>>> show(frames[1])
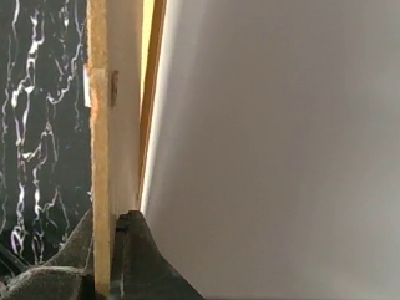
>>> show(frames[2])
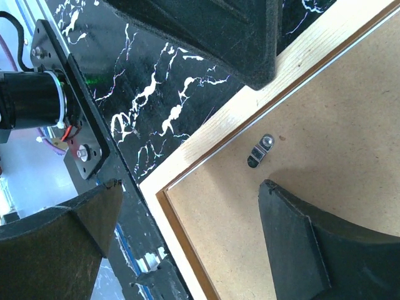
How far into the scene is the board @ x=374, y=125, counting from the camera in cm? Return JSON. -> {"result_cm": 11.2}
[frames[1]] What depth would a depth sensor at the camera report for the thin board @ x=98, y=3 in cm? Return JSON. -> {"result_cm": 8.6}
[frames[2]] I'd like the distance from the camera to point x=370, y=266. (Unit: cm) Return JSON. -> {"result_cm": 5.2}
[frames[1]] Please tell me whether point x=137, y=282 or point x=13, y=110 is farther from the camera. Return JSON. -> {"result": "point x=13, y=110"}
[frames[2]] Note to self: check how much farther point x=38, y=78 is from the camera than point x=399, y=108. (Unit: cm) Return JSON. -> {"result_cm": 18.8}
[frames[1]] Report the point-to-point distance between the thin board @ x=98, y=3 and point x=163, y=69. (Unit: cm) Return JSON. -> {"result_cm": 33.7}
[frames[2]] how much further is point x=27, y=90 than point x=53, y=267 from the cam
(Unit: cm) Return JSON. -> {"result_cm": 20.1}
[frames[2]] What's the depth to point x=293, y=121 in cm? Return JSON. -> {"result_cm": 13.5}
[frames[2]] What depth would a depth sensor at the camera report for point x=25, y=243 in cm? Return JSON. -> {"result_cm": 6.8}
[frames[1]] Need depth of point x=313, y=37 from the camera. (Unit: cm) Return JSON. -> {"result_cm": 33.5}
